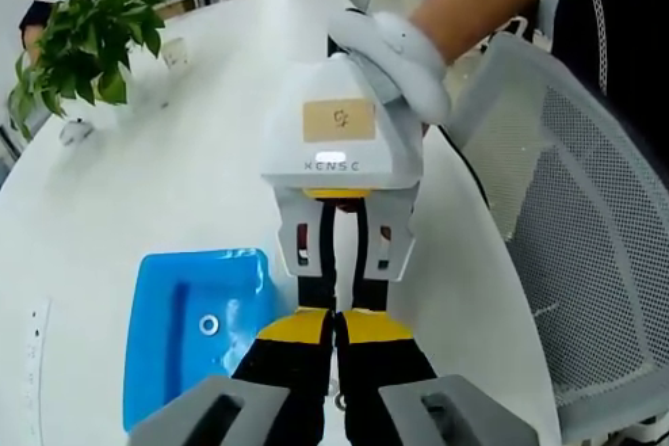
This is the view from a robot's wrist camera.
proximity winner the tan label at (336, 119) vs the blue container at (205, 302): tan label
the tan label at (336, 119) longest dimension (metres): 0.025
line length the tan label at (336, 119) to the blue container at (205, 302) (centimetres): 22.6
